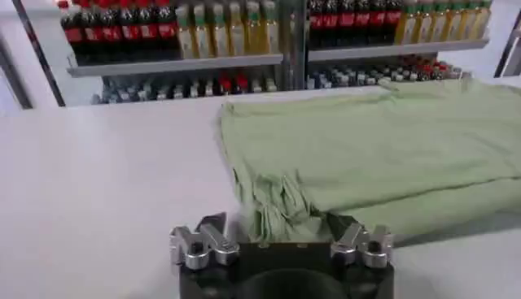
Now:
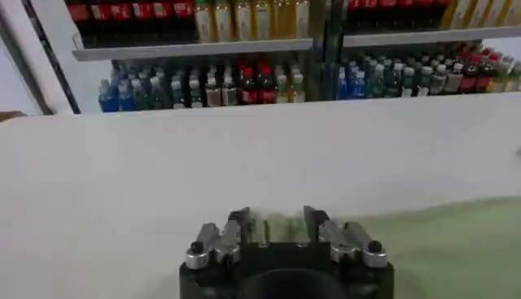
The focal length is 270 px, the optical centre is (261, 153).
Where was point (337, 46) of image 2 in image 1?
[303, 60]
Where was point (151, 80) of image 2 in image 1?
[139, 93]
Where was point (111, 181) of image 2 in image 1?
[101, 142]
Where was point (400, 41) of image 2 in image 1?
[360, 54]
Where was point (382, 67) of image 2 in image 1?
[346, 77]
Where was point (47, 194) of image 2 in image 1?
[53, 150]
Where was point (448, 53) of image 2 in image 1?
[407, 65]
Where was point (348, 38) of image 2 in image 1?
[312, 53]
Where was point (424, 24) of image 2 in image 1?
[380, 40]
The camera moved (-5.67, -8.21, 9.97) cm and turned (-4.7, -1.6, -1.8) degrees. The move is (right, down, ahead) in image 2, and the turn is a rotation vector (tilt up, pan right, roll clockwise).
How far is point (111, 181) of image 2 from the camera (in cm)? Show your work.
Match in image 1: (101, 142)
Lens distortion: small
Corrected for the turn = (101, 142) rotated by (4.7, 1.6, 1.8) degrees = (111, 115)
Disparity in y = 115 - 181 = -66 px
Pixels from centre = 115 - 153 = -38 px
Depth = (focal length × move down - pixels from centre × move ahead) / disparity = (270 × (-8.21) - (-38) × 9.97) / (-66) = (-2216.7 - (-378.86)) / (-66) = -1837.84 / (-66) = 27.8 cm
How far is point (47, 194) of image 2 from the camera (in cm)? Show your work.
Match in image 1: (53, 150)
Lens distortion: small
Corrected for the turn = (53, 150) rotated by (4.7, 1.6, 1.8) degrees = (64, 122)
Disparity in y = 122 - 194 = -72 px
Pixels from centre = 122 - 153 = -31 px
Depth = (focal length × move down - pixels from centre × move ahead) / disparity = (270 × (-8.21) - (-31) × 9.97) / (-72) = (-2216.7 - (-309.07)) / (-72) = -1907.63 / (-72) = 26.5 cm
